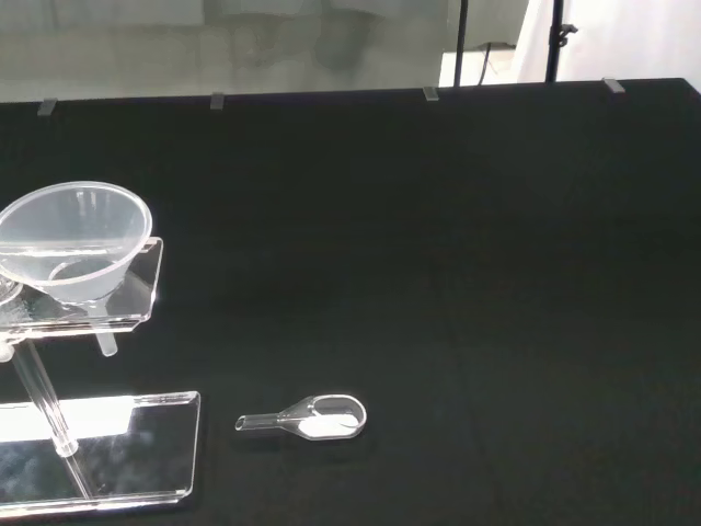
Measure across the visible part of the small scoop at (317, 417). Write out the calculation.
Physical span ≈ 10.4 cm
Edges: (240, 417), (366, 417)
Span in pixels = 366 − 240 = 126 px
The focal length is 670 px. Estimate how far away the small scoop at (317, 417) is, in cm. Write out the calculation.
Distance = focal length × physical span / span in pixels = 670 × 10.4 / 126 = 55.3 cm
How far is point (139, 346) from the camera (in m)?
0.615
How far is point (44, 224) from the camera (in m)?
0.414
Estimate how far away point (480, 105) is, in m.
0.970
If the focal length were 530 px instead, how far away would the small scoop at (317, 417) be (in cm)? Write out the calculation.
Distance = focal length × physical span / span in pixels = 530 × 10.4 / 126 = 43.7 cm
